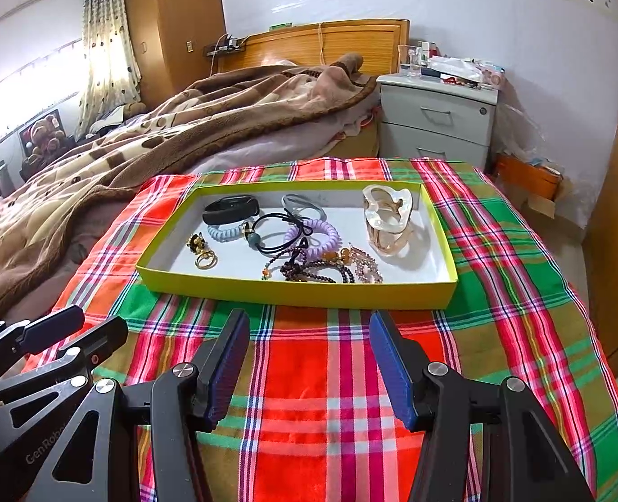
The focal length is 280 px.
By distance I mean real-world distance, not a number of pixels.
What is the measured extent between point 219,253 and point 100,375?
171 millimetres

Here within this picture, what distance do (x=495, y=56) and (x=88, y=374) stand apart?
4.710ft

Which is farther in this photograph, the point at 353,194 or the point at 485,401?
the point at 353,194

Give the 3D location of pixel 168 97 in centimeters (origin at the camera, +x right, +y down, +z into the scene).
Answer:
(-104.7, -113.4, 163.5)

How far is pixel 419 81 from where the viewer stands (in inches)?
27.84

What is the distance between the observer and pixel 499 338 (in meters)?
0.171

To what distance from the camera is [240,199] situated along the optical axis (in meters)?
0.320

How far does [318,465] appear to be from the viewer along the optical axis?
126mm

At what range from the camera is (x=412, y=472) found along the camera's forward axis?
0.116 meters

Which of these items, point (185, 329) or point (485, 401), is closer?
point (485, 401)

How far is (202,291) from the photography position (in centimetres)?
22.3

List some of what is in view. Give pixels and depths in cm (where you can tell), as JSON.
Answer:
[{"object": "yellow tray", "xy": [292, 293], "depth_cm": 20.6}, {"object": "bead bracelets", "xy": [310, 271]}, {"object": "plaid cloth", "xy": [310, 372], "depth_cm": 17.6}]

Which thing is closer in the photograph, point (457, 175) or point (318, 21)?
point (457, 175)

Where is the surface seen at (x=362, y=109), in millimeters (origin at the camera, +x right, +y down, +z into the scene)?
(183, -481, 842)

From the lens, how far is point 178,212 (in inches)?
11.63

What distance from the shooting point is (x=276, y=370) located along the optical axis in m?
0.178

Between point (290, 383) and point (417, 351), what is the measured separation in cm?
11.2

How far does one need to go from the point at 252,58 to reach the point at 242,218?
5.753 feet
